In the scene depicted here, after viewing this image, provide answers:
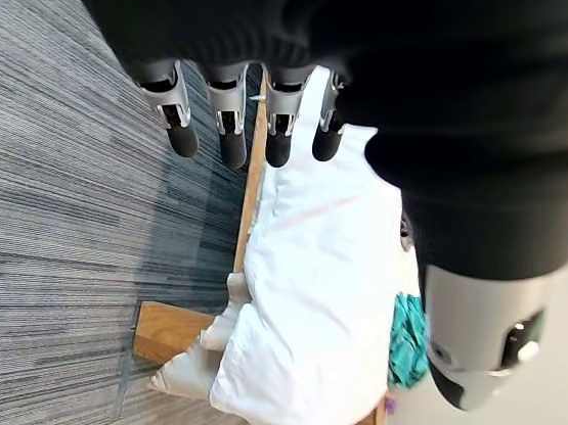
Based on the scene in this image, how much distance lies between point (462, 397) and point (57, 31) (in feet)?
2.628

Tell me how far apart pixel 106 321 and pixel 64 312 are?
0.326 feet

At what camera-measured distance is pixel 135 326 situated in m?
0.787

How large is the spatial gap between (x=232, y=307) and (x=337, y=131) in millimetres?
592

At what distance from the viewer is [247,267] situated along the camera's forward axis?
0.657 meters

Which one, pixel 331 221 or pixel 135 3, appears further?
pixel 331 221

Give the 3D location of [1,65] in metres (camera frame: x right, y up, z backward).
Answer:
(-0.472, 0.245, -0.539)

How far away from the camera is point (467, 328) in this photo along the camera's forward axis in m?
0.083

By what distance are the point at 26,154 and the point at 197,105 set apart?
44.9 centimetres

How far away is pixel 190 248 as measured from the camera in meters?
0.931

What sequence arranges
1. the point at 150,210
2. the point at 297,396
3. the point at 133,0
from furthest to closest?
1. the point at 150,210
2. the point at 297,396
3. the point at 133,0

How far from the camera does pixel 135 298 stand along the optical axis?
783 millimetres

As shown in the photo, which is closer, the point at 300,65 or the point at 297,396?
the point at 300,65

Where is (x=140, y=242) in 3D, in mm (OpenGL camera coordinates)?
(-356, -76, -786)

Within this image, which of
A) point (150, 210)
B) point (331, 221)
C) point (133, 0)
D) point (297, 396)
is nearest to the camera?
point (133, 0)

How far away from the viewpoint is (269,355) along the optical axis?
0.580m

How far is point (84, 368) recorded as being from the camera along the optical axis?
26.92 inches

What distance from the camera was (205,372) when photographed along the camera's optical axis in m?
0.654

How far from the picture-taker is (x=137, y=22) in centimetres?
6.9

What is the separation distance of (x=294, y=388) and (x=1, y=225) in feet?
1.922

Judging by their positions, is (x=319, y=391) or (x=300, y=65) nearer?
(x=300, y=65)

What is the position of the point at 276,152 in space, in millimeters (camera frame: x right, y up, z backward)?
(-4, 32, -176)

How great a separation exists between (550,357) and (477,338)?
160.1 centimetres
